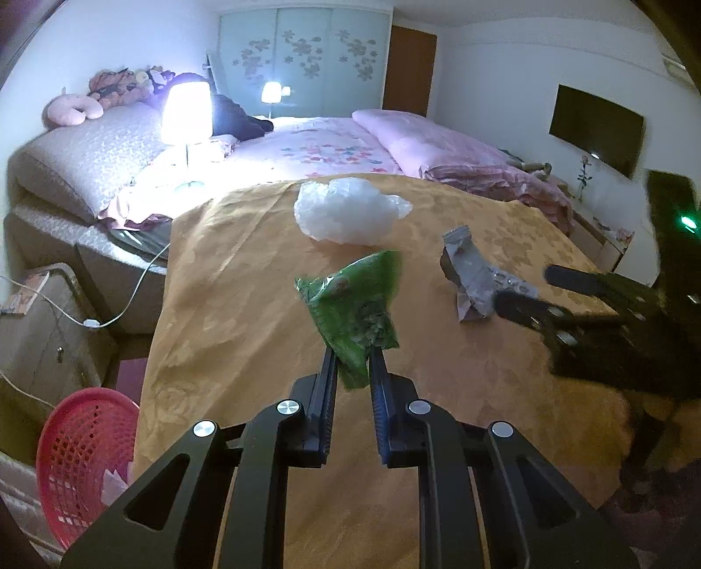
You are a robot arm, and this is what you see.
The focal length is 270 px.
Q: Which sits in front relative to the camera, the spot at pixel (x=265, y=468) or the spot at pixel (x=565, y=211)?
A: the spot at pixel (x=265, y=468)
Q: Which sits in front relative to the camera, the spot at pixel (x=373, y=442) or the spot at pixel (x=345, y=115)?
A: the spot at pixel (x=373, y=442)
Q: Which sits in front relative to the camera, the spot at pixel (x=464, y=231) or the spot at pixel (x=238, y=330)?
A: the spot at pixel (x=238, y=330)
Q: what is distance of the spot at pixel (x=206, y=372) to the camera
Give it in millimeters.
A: approximately 149 millimetres
